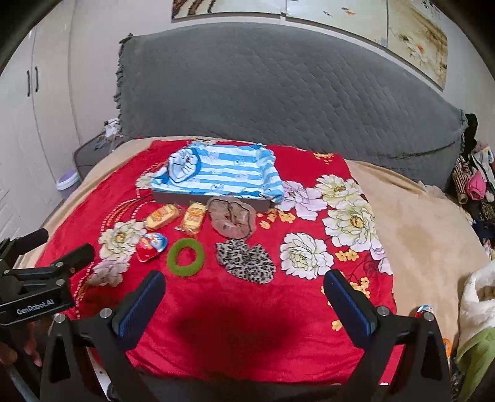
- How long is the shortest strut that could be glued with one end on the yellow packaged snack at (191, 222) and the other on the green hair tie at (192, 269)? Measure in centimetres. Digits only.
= 2.4
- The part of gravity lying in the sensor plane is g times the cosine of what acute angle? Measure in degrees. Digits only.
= 39
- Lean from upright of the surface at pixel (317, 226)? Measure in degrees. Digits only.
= 90
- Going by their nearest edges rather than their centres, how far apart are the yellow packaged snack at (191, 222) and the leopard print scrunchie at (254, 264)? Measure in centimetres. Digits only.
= 8.4
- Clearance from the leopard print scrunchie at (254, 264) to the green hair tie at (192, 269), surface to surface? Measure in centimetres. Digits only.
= 3.0
